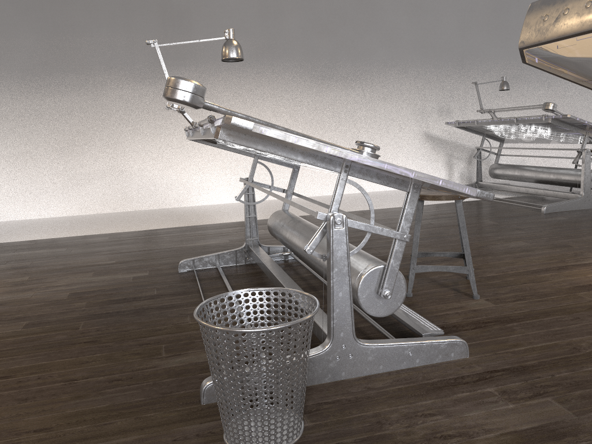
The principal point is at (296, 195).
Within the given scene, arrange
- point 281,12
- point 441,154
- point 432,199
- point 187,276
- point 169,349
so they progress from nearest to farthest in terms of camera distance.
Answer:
point 169,349, point 432,199, point 187,276, point 281,12, point 441,154

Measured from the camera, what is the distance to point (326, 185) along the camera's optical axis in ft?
23.0

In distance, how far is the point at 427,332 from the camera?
6.36 feet

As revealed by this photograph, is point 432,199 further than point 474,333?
Yes

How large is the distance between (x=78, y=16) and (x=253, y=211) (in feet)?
13.4

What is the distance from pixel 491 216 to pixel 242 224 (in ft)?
7.77

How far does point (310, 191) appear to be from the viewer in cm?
697

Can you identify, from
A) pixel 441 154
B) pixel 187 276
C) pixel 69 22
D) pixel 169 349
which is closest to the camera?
pixel 169 349

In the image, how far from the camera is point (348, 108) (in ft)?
22.9

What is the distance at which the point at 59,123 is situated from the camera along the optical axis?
19.9 ft

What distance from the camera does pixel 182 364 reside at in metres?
1.95

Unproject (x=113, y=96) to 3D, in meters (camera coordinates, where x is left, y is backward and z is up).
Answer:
(2.21, -6.19, 1.20)

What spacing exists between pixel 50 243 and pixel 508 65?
657cm

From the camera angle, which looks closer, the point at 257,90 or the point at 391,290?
the point at 391,290

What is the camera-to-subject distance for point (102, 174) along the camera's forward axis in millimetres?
6248

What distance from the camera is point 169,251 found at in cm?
394

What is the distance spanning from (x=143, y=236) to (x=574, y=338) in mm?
3601

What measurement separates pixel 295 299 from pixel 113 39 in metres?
5.50

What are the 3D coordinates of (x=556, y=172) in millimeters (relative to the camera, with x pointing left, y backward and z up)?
(-2768, -5441, 241)

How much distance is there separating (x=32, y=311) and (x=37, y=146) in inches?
155

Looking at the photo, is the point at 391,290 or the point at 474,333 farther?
the point at 474,333

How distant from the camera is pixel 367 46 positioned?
22.9 ft

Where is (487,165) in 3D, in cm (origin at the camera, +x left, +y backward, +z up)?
(-287, -766, 44)
